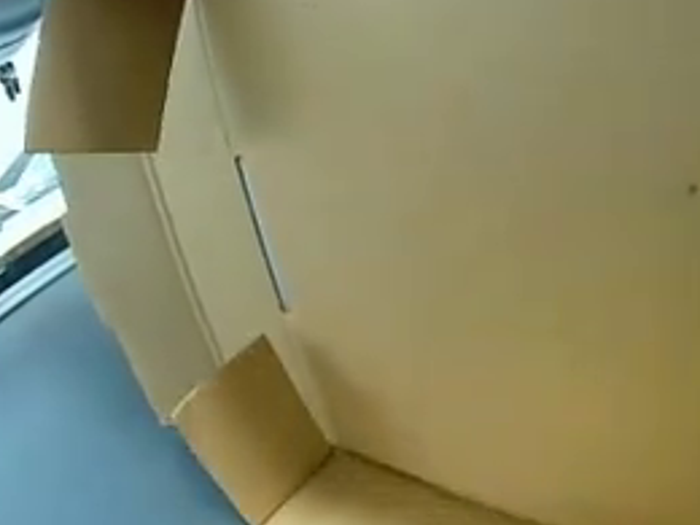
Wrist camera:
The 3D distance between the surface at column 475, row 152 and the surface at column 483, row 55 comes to 0.017 metres.
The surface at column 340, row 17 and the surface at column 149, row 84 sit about 0.057 metres from each other.
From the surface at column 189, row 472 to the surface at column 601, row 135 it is 0.167 metres.
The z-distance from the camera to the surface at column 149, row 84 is 0.136 metres.
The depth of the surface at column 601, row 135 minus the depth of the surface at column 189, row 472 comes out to -0.103 metres.
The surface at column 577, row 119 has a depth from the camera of 0.082 metres.
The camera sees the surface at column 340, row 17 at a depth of 0.109 metres.
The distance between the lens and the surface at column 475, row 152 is 0.097 metres.
